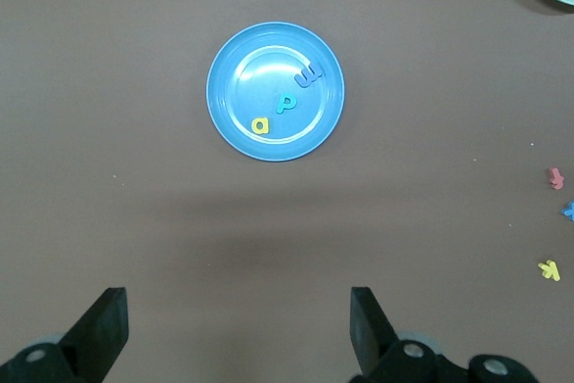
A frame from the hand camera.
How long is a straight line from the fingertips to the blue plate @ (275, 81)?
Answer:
~17 inches
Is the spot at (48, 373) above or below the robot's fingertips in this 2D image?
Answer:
below
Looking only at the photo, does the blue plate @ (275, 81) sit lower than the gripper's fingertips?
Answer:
no
